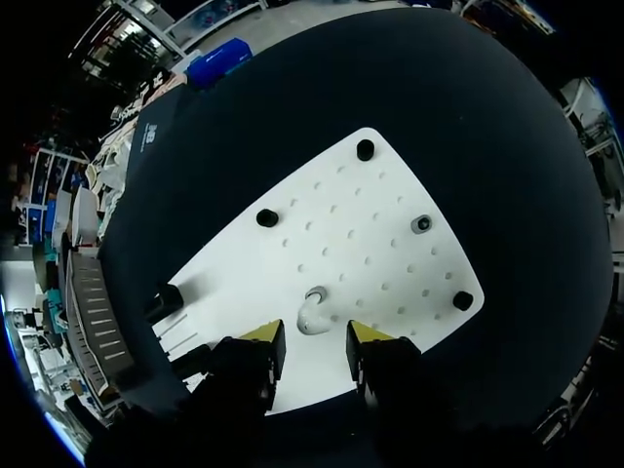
farther from viewpoint point [241, 198] vs the white board at [361, 224] = point [241, 198]
the black stand at [164, 301] → the white board at [361, 224] length (cm) = 16
distance point [327, 175] to the black peg at [363, 148] (cm) = 3
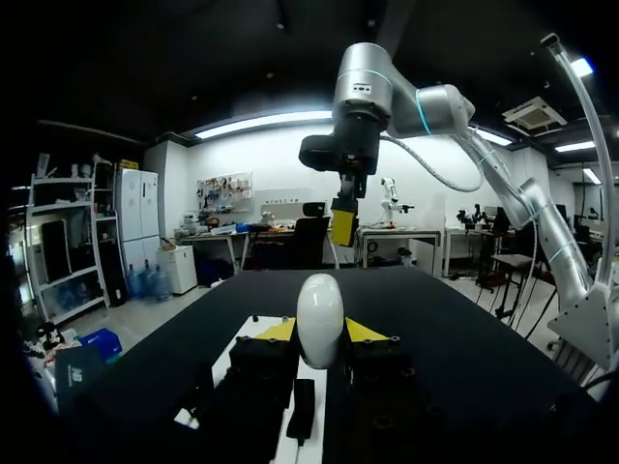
farther from viewpoint point [448, 245] vs the case at [319, 320] = point [448, 245]
the case at [319, 320] → point [366, 235] length (cm) = 224
distance point [184, 199] to point [448, 245] (cm) = 459
